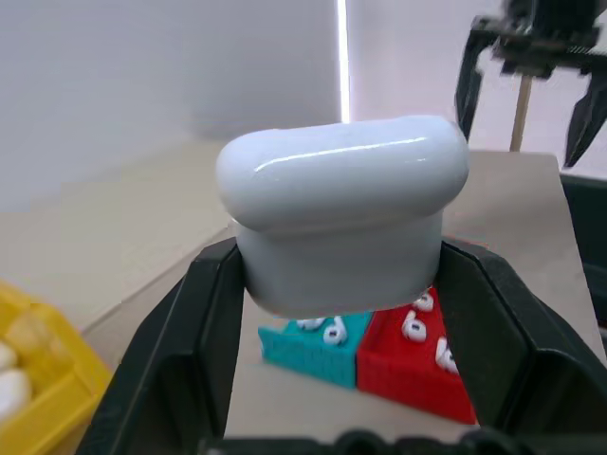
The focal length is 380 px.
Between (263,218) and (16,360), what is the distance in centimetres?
27.6

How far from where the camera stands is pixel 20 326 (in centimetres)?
23.8

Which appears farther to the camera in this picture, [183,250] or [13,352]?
[183,250]

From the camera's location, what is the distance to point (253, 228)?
7.8cm

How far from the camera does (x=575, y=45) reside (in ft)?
0.699

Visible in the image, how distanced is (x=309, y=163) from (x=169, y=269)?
342 millimetres

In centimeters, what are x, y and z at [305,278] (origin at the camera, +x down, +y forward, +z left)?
(1.1, 8.9, -0.1)

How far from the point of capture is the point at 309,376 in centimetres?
25.1

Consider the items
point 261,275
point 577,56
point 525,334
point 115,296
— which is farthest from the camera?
point 115,296

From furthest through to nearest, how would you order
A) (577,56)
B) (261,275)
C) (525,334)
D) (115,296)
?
(115,296) → (577,56) → (261,275) → (525,334)

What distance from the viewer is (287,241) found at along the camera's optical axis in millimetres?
82

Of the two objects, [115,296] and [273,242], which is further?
[115,296]

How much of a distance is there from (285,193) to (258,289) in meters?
0.030

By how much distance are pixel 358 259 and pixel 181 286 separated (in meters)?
0.039

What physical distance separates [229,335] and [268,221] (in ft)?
0.085

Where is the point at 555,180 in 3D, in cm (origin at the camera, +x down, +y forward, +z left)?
(-6.7, 49.8, -34.1)

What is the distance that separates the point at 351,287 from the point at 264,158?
0.132ft

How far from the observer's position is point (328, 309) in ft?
0.312

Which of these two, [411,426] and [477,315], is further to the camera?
[411,426]

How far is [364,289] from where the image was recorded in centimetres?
9.2

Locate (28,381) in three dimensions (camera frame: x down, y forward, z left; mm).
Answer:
(99, 241, 179)

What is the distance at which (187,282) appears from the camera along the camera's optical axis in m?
0.075

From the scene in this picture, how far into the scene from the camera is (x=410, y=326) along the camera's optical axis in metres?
0.272
